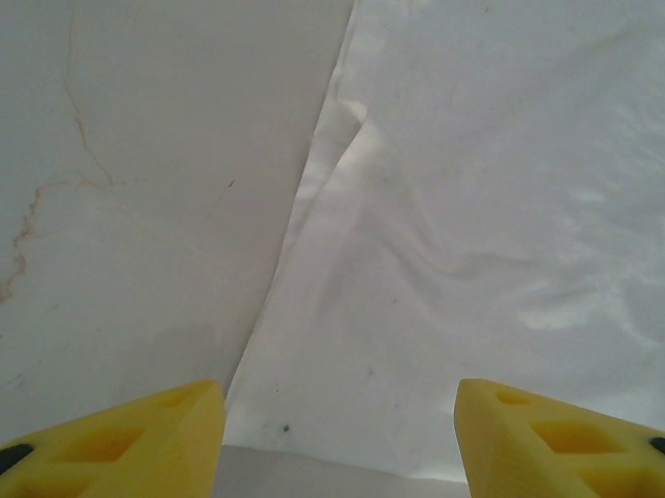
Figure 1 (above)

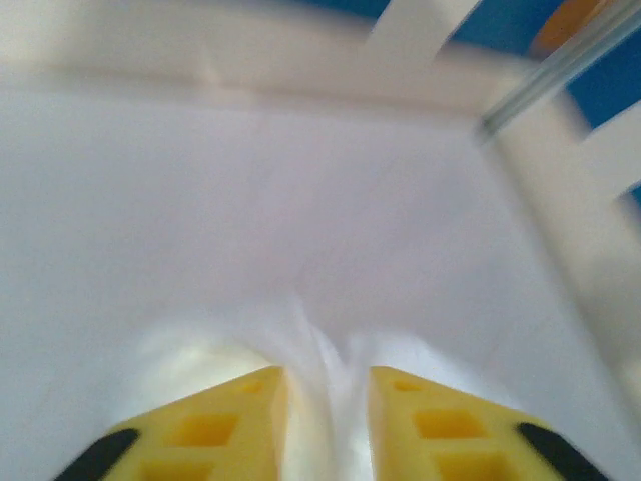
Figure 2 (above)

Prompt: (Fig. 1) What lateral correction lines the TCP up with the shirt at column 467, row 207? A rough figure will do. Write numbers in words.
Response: seventy-one millimetres to the right

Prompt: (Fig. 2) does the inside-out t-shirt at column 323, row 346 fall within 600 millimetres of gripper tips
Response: yes

